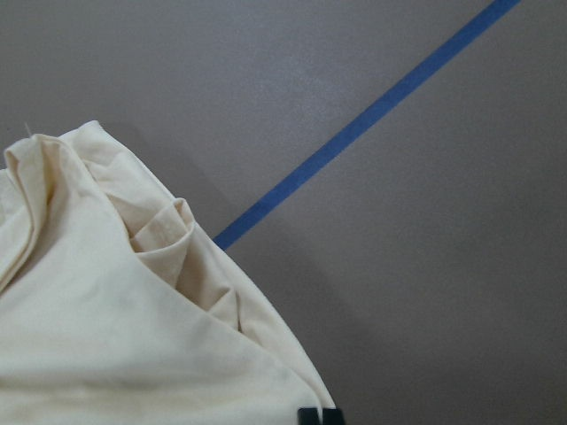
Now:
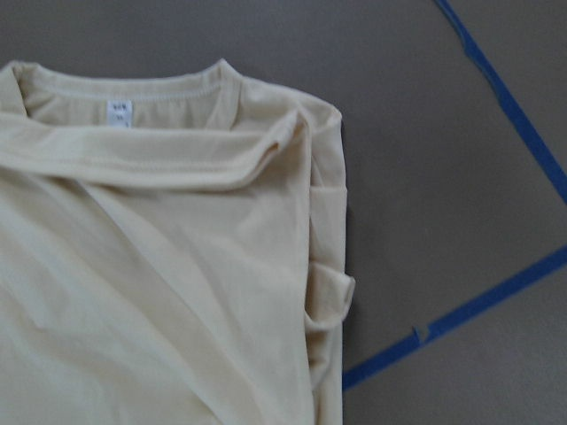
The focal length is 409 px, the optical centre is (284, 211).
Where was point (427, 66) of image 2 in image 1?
out of view
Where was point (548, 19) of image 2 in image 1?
out of view
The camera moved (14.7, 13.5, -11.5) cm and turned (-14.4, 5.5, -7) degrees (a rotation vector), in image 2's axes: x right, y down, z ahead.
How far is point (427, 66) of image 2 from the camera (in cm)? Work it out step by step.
In image 1: out of view, so can't triangulate
Estimated depth ≈ 28.1 cm
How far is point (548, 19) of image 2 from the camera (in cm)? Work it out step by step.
In image 1: out of view, so can't triangulate
Estimated depth ≈ 26.8 cm
